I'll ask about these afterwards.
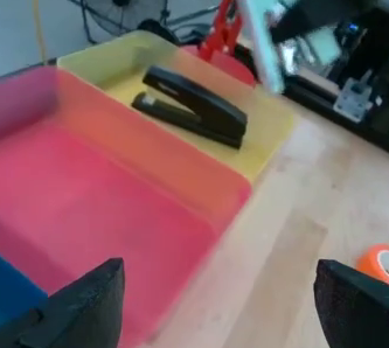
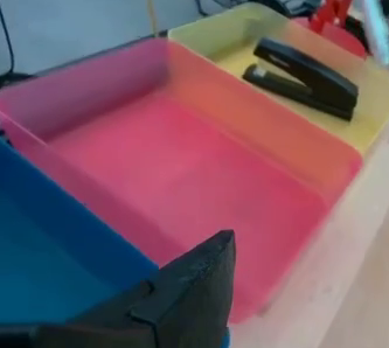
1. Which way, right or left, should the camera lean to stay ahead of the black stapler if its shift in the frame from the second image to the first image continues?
left
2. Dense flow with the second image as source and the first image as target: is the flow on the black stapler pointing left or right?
left
